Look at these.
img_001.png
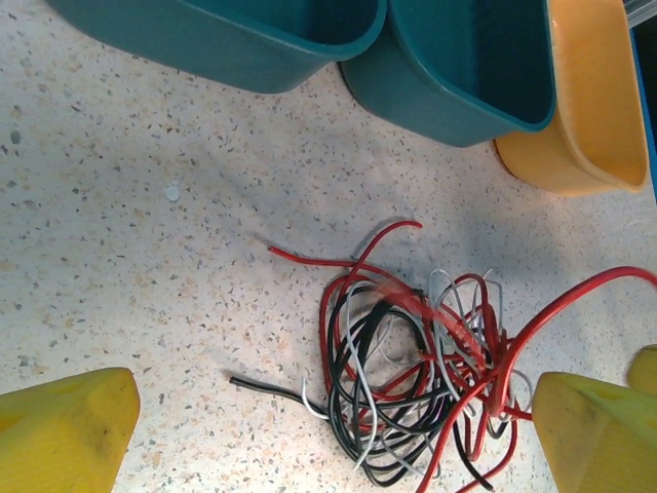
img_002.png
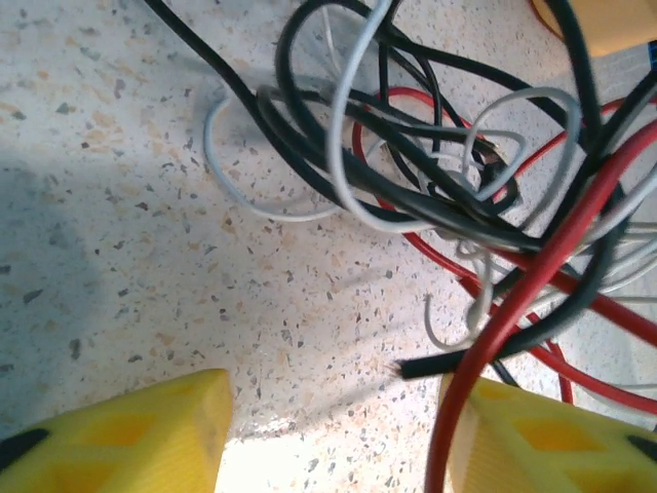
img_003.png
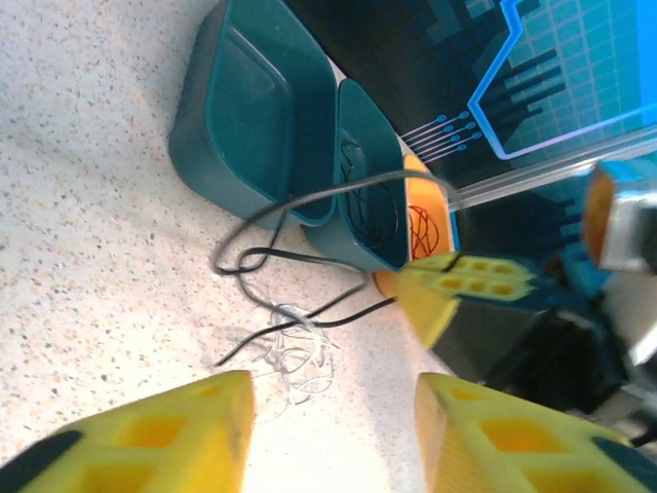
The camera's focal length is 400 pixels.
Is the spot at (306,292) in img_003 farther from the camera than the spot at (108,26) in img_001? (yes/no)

yes

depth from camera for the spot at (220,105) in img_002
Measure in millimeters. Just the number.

114

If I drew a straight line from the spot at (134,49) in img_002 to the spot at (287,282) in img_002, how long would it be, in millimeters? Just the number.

75

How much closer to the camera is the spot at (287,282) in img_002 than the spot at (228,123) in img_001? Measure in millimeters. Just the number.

91

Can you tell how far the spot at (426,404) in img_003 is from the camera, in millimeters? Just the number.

85

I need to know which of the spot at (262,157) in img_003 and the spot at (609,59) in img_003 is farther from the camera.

spot at (609,59) in img_003

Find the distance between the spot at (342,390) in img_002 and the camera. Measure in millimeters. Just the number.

134

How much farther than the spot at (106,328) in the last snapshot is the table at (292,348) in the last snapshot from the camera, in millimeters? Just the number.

138

